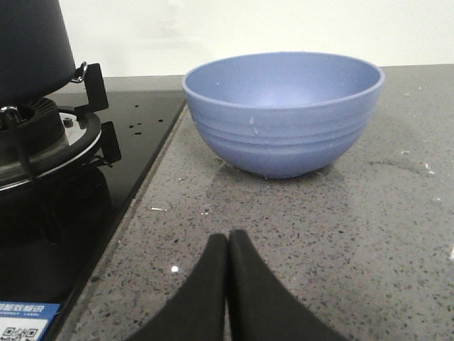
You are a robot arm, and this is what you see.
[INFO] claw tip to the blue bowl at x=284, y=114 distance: 11 centimeters
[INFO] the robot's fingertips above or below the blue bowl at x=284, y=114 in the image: below
